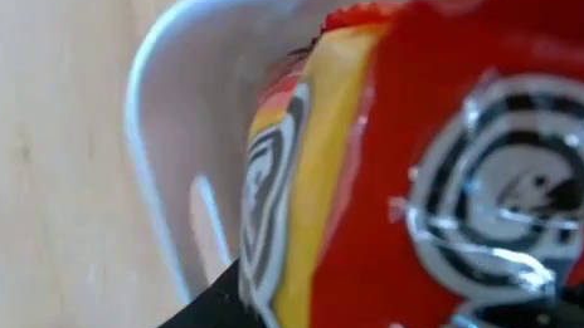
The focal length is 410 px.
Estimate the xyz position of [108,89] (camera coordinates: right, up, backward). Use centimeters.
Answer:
(-6.9, 2.8, -15.3)

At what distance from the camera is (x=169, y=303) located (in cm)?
17.8

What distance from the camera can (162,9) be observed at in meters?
0.15

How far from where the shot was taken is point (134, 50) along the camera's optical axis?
0.15 metres

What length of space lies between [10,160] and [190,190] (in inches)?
2.89

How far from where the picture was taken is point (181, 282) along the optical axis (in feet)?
0.57

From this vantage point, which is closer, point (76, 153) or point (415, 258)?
point (415, 258)

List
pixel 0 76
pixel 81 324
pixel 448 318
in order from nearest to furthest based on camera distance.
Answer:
pixel 448 318 < pixel 0 76 < pixel 81 324

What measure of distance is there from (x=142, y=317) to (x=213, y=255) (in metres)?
0.05

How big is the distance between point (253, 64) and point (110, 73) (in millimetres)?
54

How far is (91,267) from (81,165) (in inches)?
1.83

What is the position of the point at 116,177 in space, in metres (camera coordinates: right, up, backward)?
(-0.071, -0.006, -0.162)

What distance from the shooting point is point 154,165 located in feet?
0.53

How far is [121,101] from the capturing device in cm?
15.4

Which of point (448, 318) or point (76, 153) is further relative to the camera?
point (76, 153)

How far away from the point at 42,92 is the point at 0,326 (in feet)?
0.38

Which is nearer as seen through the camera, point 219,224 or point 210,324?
point 210,324

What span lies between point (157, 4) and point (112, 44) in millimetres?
22

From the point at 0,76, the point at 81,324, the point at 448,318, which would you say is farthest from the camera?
the point at 81,324

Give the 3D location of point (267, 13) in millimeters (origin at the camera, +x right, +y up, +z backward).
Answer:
(-9, 53, -145)

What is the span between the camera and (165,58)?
15.0 centimetres

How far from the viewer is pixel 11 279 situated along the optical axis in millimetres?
174

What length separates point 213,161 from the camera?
0.525 ft
